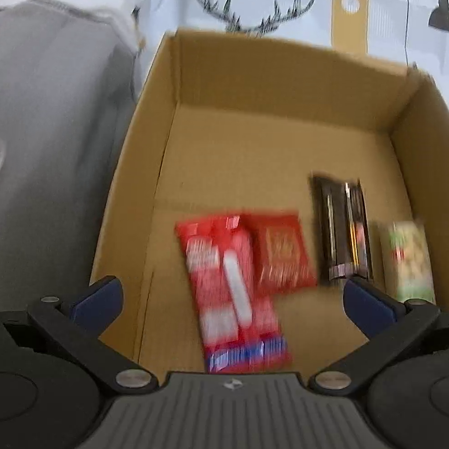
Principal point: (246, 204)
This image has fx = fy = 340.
Express the location of the red wafer pack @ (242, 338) relative to the camera as a 3D vector in cm, with the axes being x right, y down, z forward. Answer: (0.6, 10.8, 24.5)
camera frame is x right, y down, z forward. where is the red snack packet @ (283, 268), in cm? Answer: (4.0, 5.9, 27.9)
